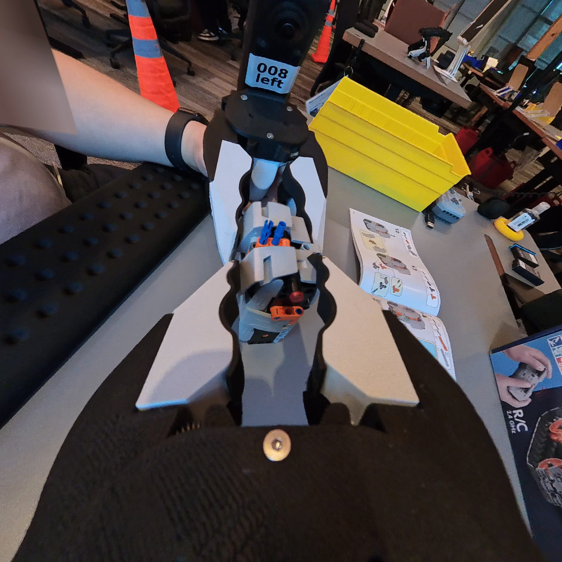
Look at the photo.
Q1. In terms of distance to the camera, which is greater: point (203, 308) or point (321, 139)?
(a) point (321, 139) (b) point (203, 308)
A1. a

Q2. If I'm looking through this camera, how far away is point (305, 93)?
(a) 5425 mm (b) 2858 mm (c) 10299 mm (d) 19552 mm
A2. b

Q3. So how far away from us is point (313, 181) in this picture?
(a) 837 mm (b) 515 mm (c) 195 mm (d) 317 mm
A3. c

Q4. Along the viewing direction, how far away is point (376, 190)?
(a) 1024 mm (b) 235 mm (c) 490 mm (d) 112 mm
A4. c

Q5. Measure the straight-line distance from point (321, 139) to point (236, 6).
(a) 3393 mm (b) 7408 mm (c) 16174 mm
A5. a

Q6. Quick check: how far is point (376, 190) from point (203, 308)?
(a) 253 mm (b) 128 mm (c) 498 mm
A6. c

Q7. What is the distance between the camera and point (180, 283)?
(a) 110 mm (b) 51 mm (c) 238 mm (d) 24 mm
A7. c

